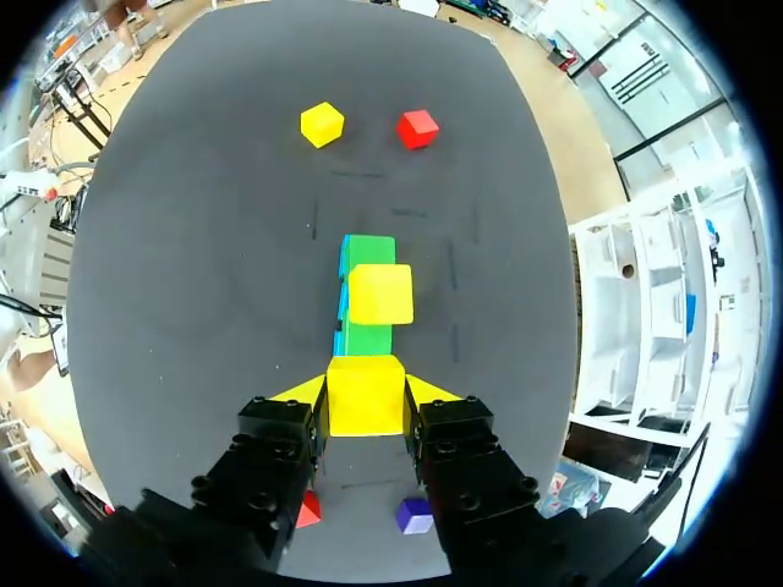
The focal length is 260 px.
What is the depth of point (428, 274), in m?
0.236
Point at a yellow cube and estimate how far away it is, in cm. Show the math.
Pixel: (379, 287)
Endpoints: (349, 294), (411, 294)
Apparent size = 411 - 349 = 62 px
Actual size ~ 3.2 cm
Depth = focal length * actual size / apparent size = 260 * 3.2 / 62 = 13.4 cm
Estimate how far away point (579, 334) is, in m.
1.188
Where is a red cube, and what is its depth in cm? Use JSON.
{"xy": [417, 129], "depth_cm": 22.3}
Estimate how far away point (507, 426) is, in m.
0.237
